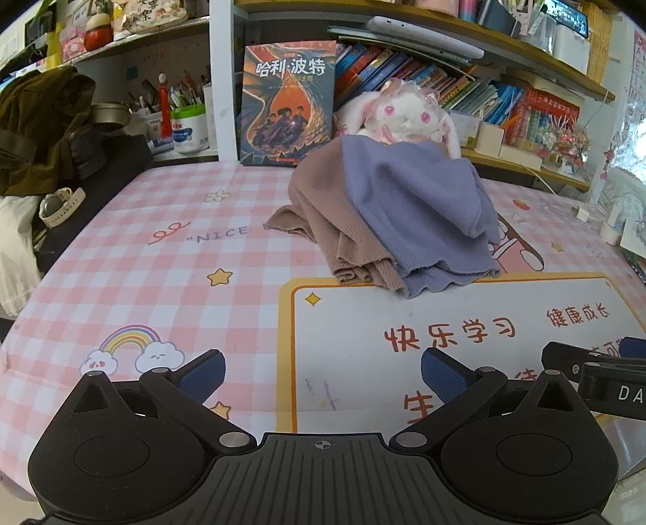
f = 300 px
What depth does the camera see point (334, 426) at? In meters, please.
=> Maybe 0.183 m.
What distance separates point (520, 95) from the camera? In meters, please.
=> 0.492 m, roughly.
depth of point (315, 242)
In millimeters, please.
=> Roughly 333 mm.
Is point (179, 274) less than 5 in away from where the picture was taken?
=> no
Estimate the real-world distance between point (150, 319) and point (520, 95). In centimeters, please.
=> Roughly 80.8 cm.
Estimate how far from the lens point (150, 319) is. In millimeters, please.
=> 239 mm from the camera.
